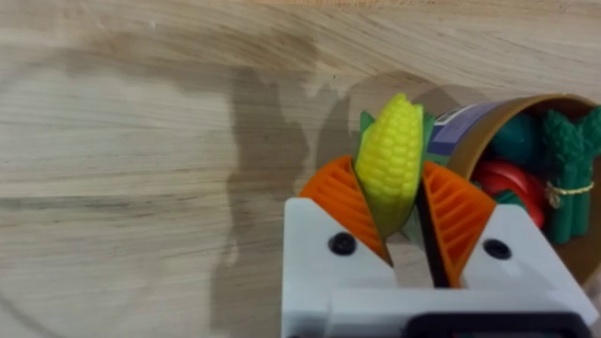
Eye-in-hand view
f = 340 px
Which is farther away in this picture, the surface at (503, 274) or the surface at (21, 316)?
the surface at (21, 316)
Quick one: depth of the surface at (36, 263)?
roughly 21.9cm
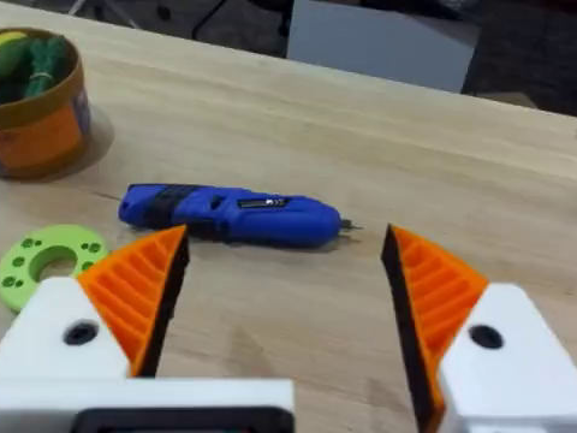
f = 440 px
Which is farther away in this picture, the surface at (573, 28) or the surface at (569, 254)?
the surface at (573, 28)
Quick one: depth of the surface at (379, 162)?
roughly 45.2cm
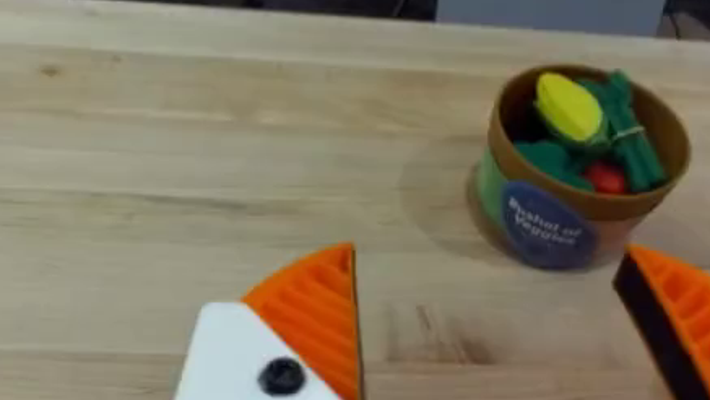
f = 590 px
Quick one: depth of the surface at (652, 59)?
roughly 50.0cm
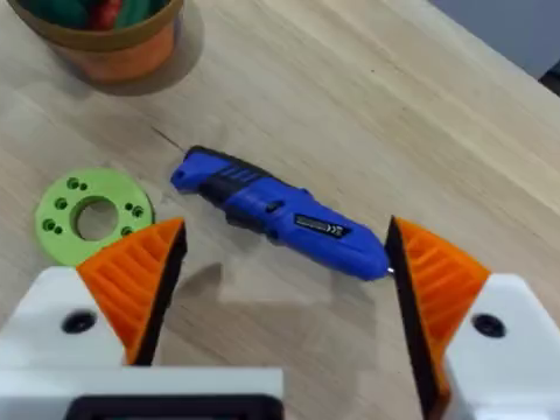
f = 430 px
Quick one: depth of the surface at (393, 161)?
roughly 44.0cm
